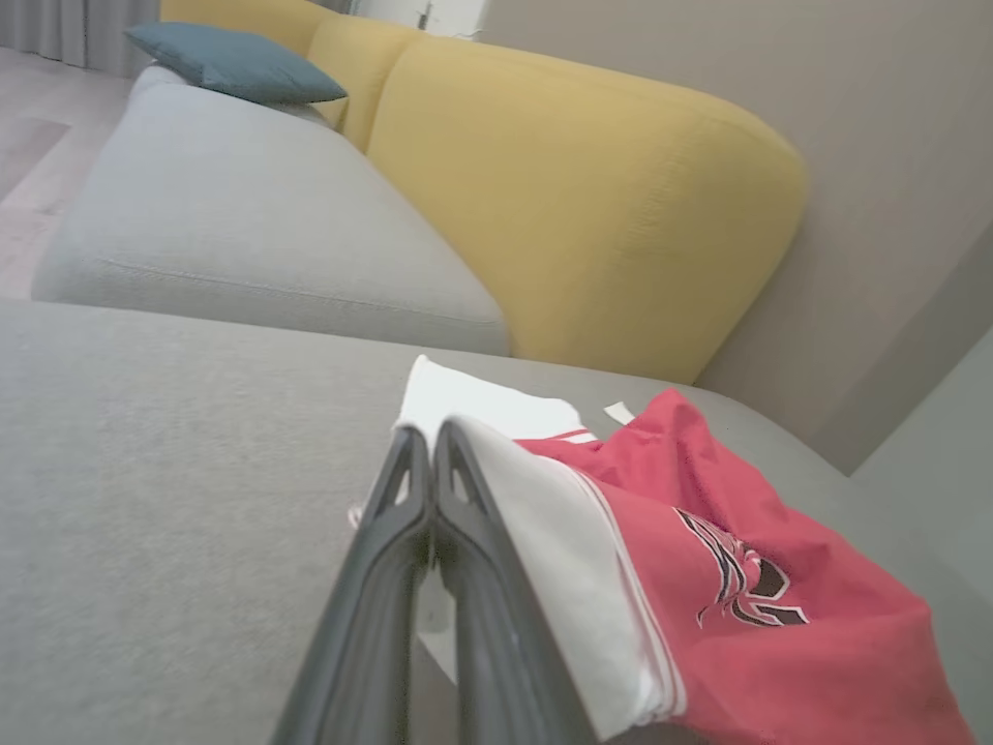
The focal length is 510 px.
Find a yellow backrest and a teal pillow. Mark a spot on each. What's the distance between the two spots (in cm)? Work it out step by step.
Yellow backrest: pixel (605, 187), depth ≈ 63.6 cm
Teal pillow: pixel (233, 63), depth ≈ 134.3 cm
Difference across the image ≈ 99.1 cm
Depth difference = 134.3 - 63.6 = 70.7 cm
Total distance = √(difference across the image² + depth difference²) = √(99.1² + 70.7²) = 121.7 cm
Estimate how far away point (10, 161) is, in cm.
138.6
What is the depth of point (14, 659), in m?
0.16
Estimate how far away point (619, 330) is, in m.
0.68
